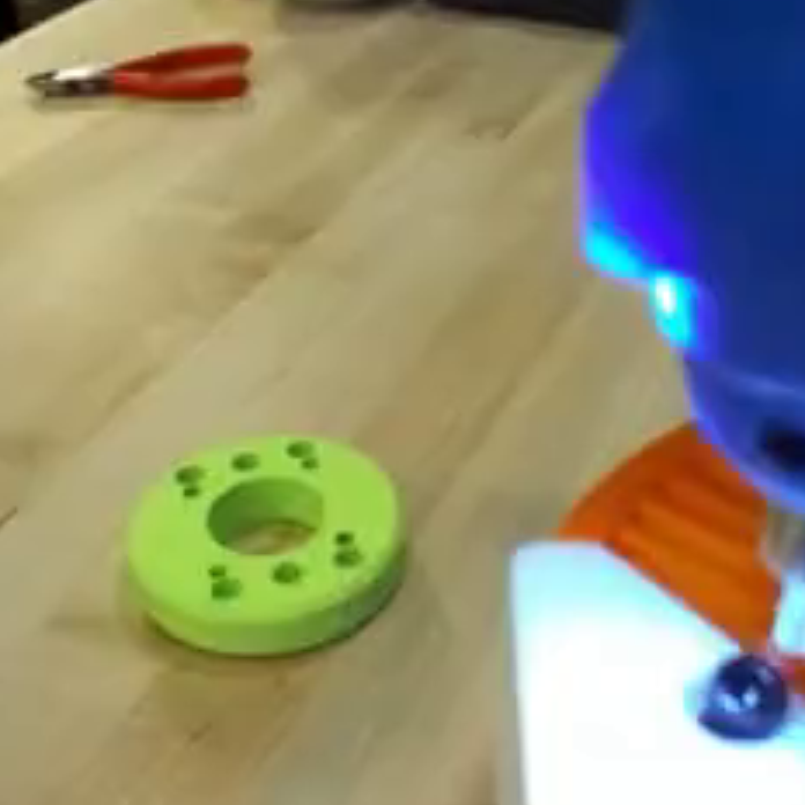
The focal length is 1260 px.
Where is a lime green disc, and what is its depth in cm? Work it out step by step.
Pixel: (265, 529)
Endpoints: (130, 546), (400, 546)
Size in the image = 400 - 130 = 270 px
Actual size ≈ 8.5 cm
Distance = focal length * actual size / size in the image = 1260 * 8.5 / 270 = 39.7 cm
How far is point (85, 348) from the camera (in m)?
0.527
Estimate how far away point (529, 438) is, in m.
0.470
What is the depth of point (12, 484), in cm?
45.5
